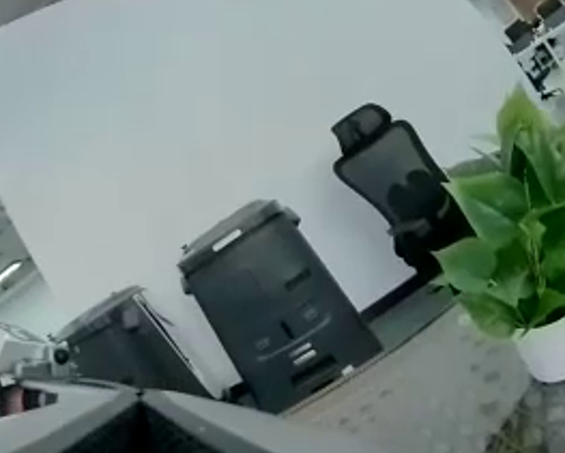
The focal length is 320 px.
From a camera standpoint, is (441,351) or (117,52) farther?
(117,52)

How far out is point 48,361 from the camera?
24.2 cm

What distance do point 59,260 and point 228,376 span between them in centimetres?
144.5

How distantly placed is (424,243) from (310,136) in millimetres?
909

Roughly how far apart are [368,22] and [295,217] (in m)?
1.639

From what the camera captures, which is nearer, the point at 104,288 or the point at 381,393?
the point at 381,393

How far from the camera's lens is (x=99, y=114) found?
6.403 feet

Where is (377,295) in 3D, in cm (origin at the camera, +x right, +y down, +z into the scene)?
(59.5, 41.3, 210.9)

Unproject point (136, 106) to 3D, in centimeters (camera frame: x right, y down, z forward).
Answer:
(-93.2, -84.1, 198.0)

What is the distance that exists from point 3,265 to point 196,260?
3977 millimetres

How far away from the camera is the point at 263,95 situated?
2.064 meters

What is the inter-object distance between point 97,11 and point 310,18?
1581 mm

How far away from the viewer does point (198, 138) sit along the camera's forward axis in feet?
6.613

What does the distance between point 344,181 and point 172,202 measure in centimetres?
102.7

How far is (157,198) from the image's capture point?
197.5 centimetres

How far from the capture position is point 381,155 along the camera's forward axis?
1.783 m

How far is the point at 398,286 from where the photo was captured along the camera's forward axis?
2.150 m

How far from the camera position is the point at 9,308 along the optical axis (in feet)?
11.865

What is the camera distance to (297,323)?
1.378 meters

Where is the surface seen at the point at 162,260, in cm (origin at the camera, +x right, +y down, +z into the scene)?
(-74.6, 22.0, 196.2)

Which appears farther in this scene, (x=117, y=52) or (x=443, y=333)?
(x=117, y=52)
